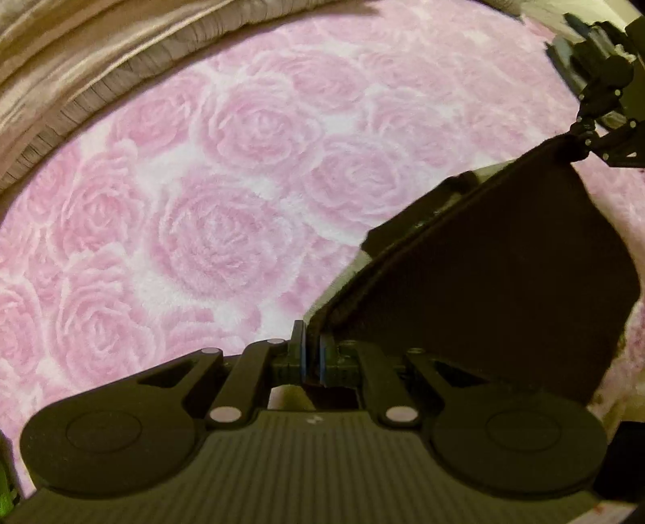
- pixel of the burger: Not in the image
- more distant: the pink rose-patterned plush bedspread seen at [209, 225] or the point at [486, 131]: The point at [486, 131]
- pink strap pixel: Not in this picture
